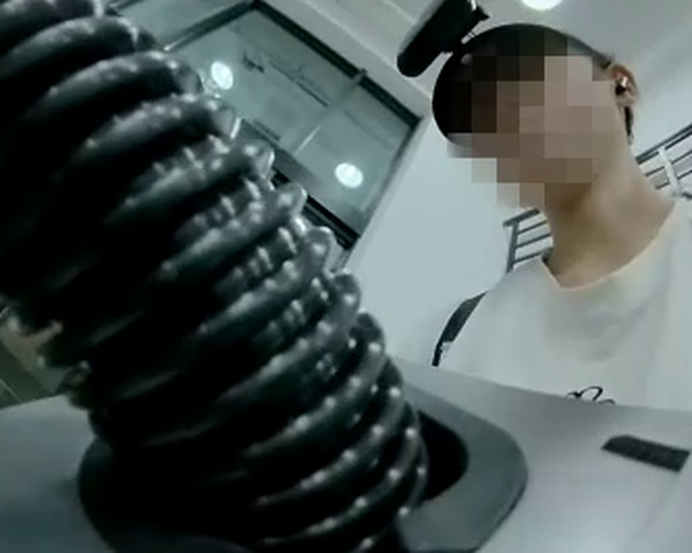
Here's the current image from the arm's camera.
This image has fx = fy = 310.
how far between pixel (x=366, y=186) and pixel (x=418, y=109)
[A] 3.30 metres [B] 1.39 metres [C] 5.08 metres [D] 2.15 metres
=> [B]
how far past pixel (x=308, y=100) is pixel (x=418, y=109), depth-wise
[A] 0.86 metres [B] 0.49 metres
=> [B]
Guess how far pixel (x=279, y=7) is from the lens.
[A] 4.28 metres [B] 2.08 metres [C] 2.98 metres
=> [C]
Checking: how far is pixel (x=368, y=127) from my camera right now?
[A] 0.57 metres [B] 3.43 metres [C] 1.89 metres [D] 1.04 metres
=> [B]
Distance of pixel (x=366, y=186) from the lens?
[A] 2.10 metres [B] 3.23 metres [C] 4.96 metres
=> [B]
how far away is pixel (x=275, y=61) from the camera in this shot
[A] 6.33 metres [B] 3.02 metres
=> [B]
